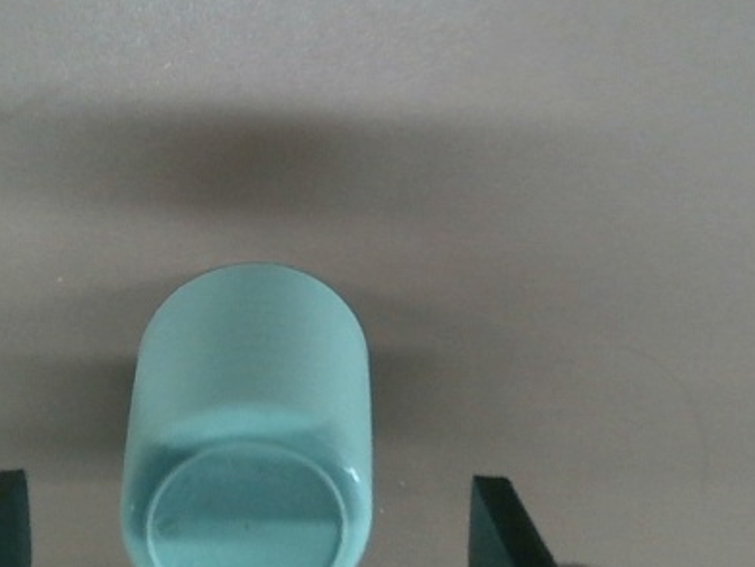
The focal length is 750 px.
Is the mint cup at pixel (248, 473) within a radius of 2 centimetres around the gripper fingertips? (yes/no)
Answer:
yes
